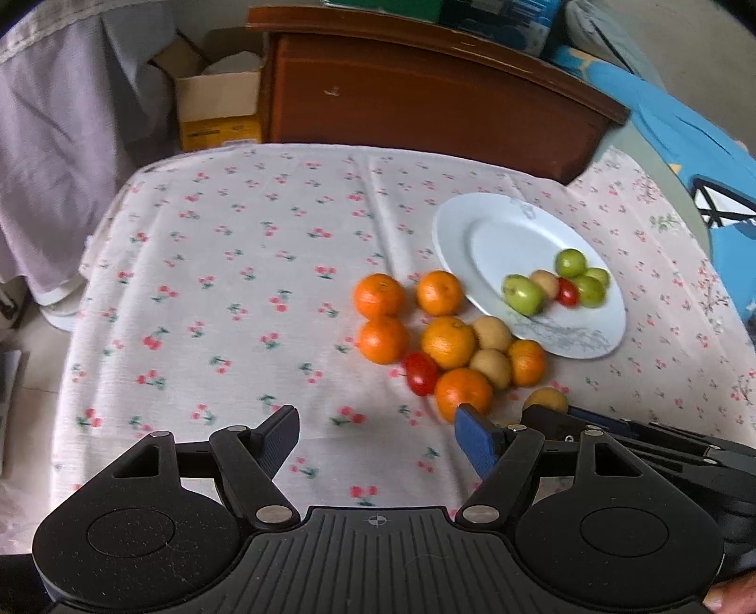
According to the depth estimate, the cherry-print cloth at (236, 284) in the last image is 227 mm from the camera.
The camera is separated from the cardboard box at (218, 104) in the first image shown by 386 mm.
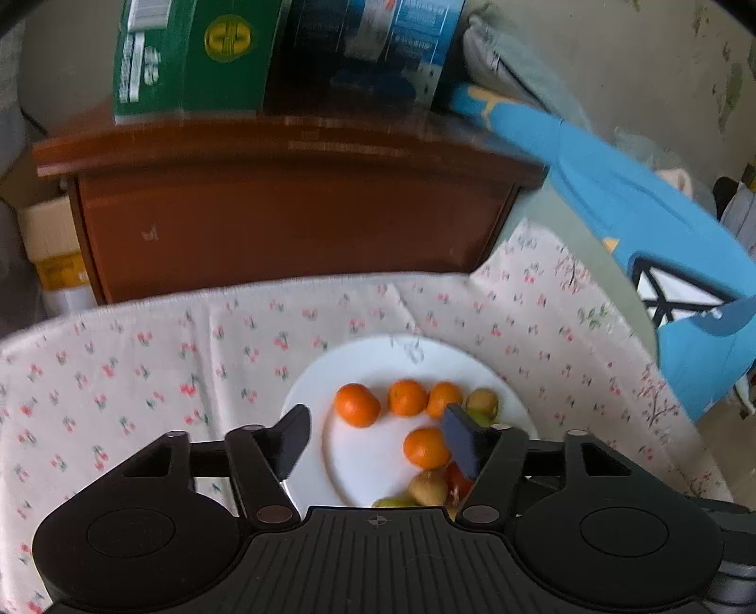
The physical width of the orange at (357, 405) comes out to 32 mm.
